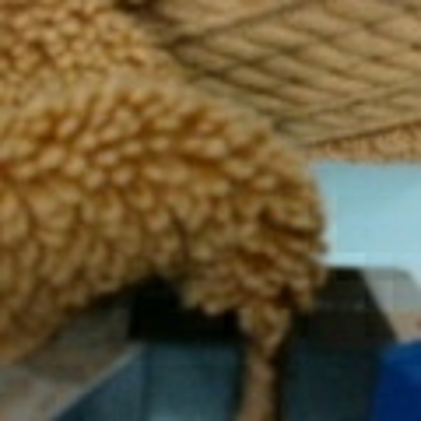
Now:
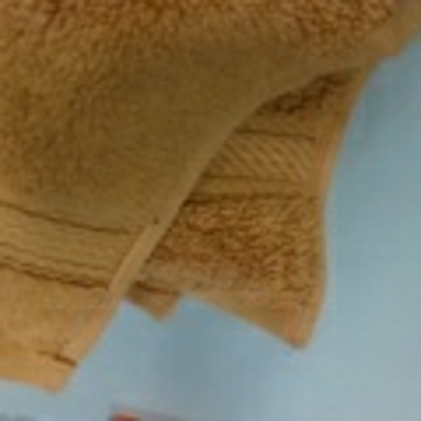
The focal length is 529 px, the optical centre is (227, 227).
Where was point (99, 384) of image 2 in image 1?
out of view
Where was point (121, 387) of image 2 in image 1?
out of view
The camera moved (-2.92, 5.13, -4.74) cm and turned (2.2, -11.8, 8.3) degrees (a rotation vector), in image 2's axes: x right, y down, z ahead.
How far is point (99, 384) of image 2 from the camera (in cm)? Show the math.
Match in image 1: out of view, so can't triangulate
Depth by eye ≈ 28.6 cm
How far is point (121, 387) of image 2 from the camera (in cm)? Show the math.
Match in image 1: out of view, so can't triangulate
Depth by eye ≈ 28.3 cm
